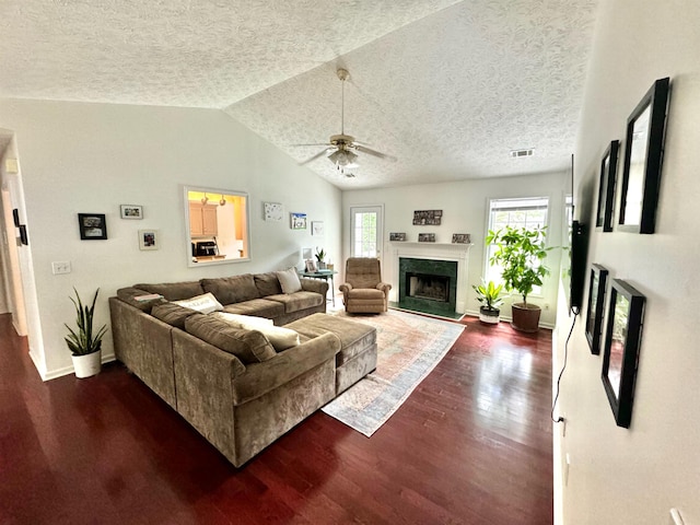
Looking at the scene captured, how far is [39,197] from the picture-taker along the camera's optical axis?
286 centimetres

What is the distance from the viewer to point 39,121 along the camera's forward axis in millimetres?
2826

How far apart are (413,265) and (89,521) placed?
5.12 meters

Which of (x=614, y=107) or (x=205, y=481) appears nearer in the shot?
(x=614, y=107)

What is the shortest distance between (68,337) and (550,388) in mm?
4970

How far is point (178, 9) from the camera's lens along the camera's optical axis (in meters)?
1.71

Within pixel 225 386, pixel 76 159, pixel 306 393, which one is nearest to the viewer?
pixel 225 386

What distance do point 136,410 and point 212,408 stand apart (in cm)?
109

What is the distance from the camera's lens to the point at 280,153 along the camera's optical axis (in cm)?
509

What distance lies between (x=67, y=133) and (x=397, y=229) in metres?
4.94

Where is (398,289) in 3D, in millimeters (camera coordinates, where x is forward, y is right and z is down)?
(5961, 989, 545)

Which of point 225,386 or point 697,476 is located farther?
point 225,386

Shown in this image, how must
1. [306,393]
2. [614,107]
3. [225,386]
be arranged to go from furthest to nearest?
[306,393]
[225,386]
[614,107]

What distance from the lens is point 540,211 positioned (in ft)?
14.9

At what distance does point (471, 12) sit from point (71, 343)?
462 cm

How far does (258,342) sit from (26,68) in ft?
8.53

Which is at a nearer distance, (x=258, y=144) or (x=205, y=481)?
(x=205, y=481)

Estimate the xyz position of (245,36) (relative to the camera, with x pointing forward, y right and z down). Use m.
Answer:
(2.13, -0.76, -1.64)

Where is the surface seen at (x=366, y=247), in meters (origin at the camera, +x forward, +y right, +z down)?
(6.57, 0.38, -0.33)

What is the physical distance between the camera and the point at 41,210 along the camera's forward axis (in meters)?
2.88

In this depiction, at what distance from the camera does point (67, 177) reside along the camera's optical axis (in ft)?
9.84

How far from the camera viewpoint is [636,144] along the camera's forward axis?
73cm

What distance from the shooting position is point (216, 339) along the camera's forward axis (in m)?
1.96
